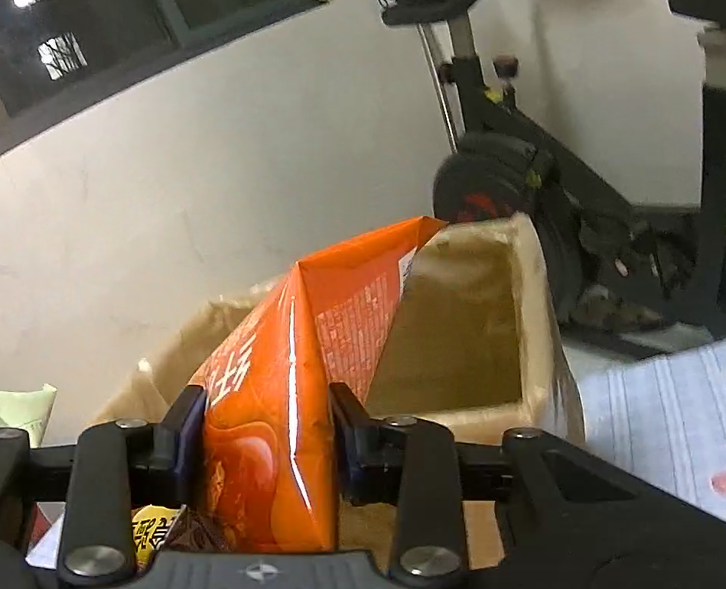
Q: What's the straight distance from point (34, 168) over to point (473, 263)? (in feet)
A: Roughly 3.6 feet in a straight line.
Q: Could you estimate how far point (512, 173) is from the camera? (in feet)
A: The depth is 4.0 feet.
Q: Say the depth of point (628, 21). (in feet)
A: Point (628, 21) sits about 3.6 feet away.
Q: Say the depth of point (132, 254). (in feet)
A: 4.1 feet, roughly.
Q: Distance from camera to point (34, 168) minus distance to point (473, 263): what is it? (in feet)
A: The gap is 2.2 feet.
